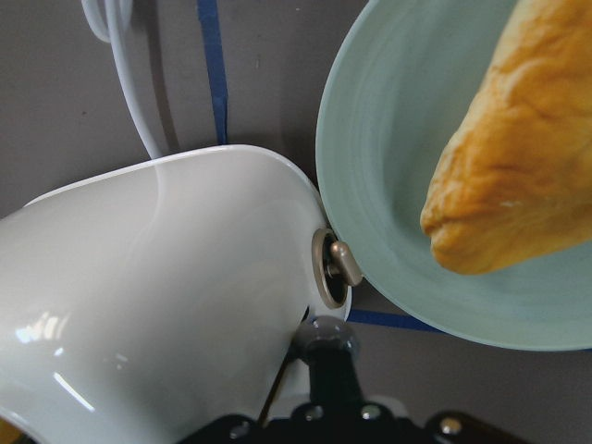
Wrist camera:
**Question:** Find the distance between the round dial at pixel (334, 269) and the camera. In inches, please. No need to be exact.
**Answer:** 8 inches.

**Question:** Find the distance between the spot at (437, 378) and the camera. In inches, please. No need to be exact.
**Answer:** 11 inches.

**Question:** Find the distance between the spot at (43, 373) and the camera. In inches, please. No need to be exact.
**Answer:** 4 inches.

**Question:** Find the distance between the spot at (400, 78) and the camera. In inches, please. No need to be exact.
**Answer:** 8 inches.

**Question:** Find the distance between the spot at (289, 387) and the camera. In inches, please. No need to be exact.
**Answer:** 6 inches.

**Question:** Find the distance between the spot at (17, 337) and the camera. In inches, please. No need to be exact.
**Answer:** 4 inches.

